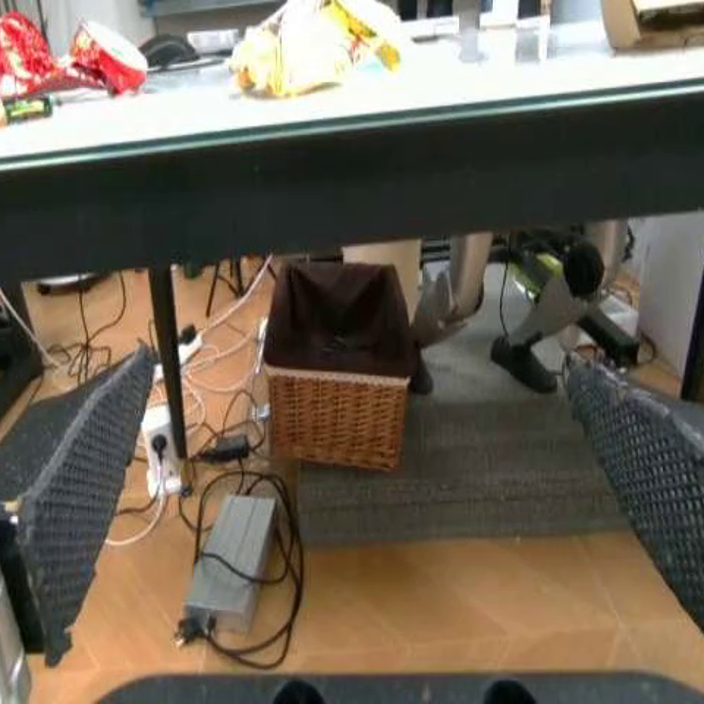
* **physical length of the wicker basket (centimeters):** 29.2
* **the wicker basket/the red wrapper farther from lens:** wicker basket
